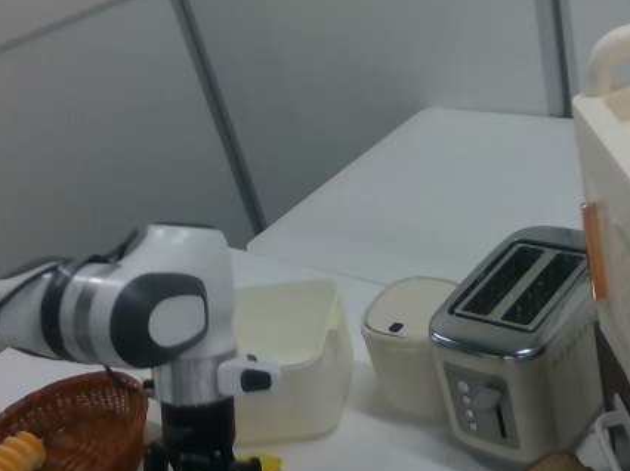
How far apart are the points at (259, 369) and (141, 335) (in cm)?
15.4
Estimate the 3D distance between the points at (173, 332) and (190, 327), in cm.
2.0
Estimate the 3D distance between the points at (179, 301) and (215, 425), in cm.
15.7
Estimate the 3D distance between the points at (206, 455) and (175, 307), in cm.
19.0
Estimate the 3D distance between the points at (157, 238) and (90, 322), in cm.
11.0
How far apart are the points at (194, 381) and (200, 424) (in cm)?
4.8
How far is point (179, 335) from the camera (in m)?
0.834
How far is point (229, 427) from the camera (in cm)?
93.7
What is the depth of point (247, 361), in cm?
93.0
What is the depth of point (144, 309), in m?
0.801
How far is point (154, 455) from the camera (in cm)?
97.5
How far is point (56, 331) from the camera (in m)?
0.825
